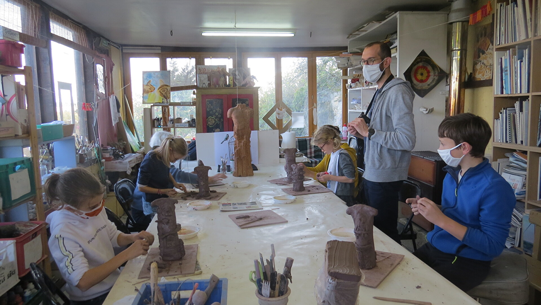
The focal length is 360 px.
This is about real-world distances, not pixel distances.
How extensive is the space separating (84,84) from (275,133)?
340 cm

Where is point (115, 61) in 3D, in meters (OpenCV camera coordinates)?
(-2.89, -1.68, 6.64)

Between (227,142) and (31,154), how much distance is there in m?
1.74

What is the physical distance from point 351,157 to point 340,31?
3.73 meters

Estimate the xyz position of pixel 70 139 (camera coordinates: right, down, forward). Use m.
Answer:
(-2.27, -0.14, 4.06)

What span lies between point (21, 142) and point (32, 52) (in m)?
1.88

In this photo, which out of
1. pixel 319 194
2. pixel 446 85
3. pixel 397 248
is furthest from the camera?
pixel 446 85

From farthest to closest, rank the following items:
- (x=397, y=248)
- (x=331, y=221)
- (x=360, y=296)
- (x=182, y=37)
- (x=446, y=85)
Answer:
(x=182, y=37), (x=446, y=85), (x=331, y=221), (x=397, y=248), (x=360, y=296)

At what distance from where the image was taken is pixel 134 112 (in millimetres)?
7094

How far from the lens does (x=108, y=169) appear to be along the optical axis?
5363mm

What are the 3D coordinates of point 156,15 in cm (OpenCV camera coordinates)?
(-156, -187, 489)

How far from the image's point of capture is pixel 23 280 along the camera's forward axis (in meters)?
2.12

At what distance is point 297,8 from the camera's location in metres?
4.72

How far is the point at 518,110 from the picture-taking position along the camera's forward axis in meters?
2.90

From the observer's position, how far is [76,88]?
5.44 m

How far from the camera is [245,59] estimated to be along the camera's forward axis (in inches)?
287

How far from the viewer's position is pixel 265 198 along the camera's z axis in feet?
8.43

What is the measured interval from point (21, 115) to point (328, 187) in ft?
8.02

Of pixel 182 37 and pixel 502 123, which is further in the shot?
pixel 182 37

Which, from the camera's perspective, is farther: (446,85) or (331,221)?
(446,85)

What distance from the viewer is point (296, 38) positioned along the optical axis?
6.57 m

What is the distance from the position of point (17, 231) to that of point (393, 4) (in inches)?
185
